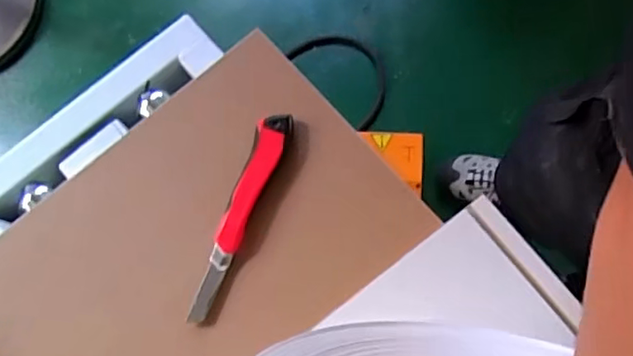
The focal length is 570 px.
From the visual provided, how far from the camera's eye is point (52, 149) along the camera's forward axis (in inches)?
25.07

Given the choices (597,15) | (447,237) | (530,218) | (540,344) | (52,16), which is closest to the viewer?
(540,344)

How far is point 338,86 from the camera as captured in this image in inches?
56.57

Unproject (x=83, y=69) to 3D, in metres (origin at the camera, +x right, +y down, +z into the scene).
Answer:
(-0.615, -0.287, 1.517)

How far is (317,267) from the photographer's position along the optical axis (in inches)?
23.29

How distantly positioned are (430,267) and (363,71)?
97.7 centimetres

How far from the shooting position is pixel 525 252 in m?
0.525

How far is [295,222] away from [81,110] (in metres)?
0.276

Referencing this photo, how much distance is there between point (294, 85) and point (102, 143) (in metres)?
0.220

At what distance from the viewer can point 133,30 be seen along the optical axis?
1553 mm

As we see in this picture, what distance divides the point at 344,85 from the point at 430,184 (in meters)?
0.339

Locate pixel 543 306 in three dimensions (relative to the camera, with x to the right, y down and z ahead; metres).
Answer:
(0.201, 0.114, 0.505)

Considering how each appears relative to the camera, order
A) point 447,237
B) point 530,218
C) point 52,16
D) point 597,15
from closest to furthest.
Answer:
point 447,237
point 530,218
point 597,15
point 52,16

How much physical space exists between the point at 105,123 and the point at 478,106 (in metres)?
1.045

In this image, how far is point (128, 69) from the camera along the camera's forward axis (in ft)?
2.142

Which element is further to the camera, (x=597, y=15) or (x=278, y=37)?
(x=278, y=37)

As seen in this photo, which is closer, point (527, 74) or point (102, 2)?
point (527, 74)

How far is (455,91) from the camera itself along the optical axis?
4.727 ft

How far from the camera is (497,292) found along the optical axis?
51.6cm

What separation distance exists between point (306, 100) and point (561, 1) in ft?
3.499

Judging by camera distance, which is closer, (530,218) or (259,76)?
(259,76)

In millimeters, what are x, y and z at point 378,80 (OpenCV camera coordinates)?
(158, -246, 1449)

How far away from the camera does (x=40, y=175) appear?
63.9 centimetres
